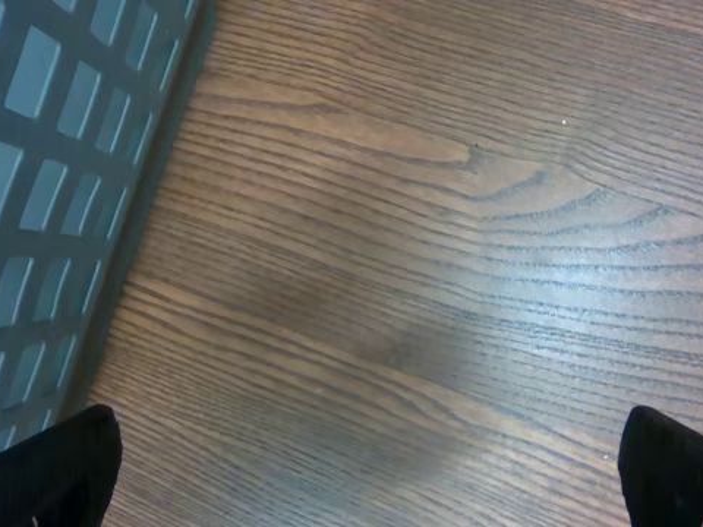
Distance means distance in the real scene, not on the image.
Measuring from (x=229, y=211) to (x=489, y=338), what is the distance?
0.156 m

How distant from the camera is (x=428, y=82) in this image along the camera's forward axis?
254 mm

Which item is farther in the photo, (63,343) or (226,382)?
(226,382)

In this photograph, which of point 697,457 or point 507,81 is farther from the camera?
point 507,81

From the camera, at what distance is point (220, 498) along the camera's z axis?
25.6 cm

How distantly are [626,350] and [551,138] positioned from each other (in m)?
0.114

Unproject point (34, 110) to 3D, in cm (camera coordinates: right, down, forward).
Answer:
(-10.1, -4.9, 15.3)

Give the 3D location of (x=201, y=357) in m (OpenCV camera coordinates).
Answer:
(-0.082, 0.052, 0.262)

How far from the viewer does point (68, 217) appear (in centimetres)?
18.7

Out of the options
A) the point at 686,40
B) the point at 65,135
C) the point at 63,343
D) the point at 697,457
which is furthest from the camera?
the point at 686,40

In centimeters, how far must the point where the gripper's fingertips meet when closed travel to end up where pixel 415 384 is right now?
15.7

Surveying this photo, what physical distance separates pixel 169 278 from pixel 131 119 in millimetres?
93

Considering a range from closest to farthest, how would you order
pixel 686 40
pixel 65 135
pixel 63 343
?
pixel 65 135, pixel 63 343, pixel 686 40

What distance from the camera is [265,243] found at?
26.1 cm

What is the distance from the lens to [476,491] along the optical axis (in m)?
0.239

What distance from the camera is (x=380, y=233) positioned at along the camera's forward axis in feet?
0.830

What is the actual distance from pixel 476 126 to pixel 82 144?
18.3cm

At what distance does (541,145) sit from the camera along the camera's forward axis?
0.244 m

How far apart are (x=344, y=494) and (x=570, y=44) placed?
26.4cm

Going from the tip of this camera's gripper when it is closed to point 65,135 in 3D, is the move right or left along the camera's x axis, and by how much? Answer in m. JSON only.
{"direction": "left", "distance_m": 0.103}

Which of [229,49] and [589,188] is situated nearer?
[589,188]

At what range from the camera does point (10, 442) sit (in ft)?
0.646

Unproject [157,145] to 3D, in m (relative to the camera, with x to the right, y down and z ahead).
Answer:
(-0.099, -0.060, 0.245)

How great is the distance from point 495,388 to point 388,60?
183 mm

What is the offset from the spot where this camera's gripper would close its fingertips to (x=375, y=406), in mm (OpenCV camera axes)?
(11, 41, 153)

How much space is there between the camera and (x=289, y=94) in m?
0.264

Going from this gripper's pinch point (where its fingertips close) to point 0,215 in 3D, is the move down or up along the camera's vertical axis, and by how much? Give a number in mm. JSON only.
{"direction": "up", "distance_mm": 49}
